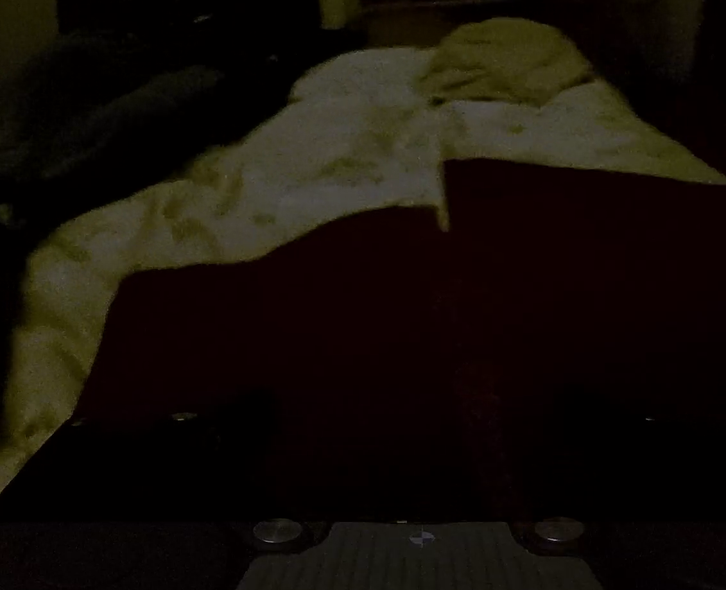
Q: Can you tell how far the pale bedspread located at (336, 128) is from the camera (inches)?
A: The depth is 22.5 inches.
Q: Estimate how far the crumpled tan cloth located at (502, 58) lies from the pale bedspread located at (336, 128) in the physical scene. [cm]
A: 29.2 centimeters or so.
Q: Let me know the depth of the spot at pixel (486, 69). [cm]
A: About 62.8 centimeters from the camera.
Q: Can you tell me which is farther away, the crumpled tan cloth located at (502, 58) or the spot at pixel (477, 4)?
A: It's the spot at pixel (477, 4).
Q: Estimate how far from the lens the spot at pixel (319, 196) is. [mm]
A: The depth is 406 millimeters.
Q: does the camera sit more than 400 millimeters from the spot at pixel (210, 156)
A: yes
